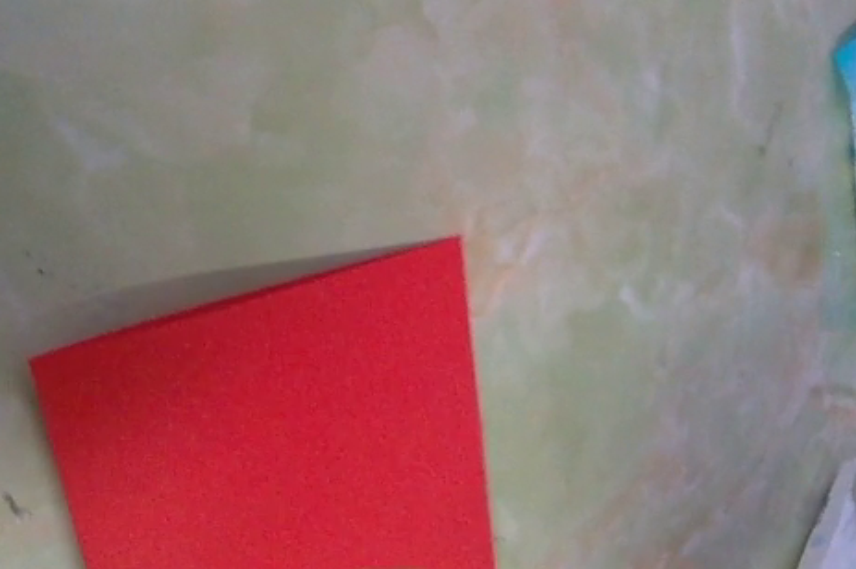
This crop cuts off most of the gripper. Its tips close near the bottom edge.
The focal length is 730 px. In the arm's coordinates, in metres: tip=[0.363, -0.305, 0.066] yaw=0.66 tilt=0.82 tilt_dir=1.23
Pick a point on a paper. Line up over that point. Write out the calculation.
Paper: pixel (269, 427)
Spot straight below the gripper: (203, 474)
Gap right in the picture ≈ 0.014 m
Gap up in the picture ≈ 0.007 m
Picture right, in the arm's axes = (cos(yaw), sin(yaw)) = (cos(0.66), sin(0.66)) = (0.790, 0.613)
Picture up, in the arm's axes = (-sin(yaw), cos(yaw)) = (-0.613, 0.790)
Move = gap right × picture right + gap up × picture up = 0.014 × (0.790, 0.613) + 0.007 × (-0.613, 0.790) = (0.007, 0.014) m
New position = tip + move = (0.363, -0.305) + (0.007, 0.014) = (0.370, -0.291) m
Distance to move = √(0.007² + 0.014²) = 0.016 m
Already lined up (within 0.02 m)? 0.016 < 0.02, so yes
